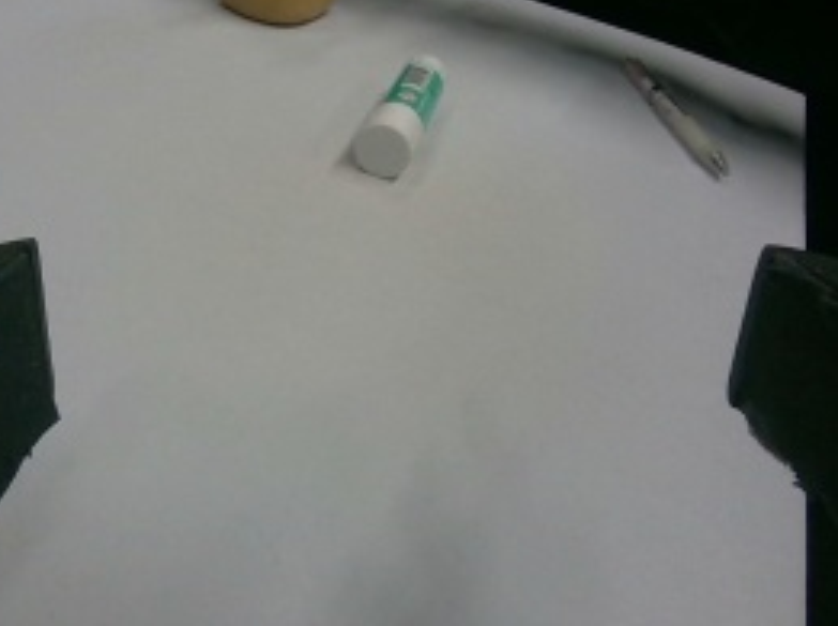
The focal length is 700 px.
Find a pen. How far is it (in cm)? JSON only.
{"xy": [682, 123], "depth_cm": 41.2}
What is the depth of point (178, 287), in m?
0.230
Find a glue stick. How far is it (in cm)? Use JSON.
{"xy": [386, 136], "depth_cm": 29.9}
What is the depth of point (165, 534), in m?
0.162
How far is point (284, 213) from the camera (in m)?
0.275
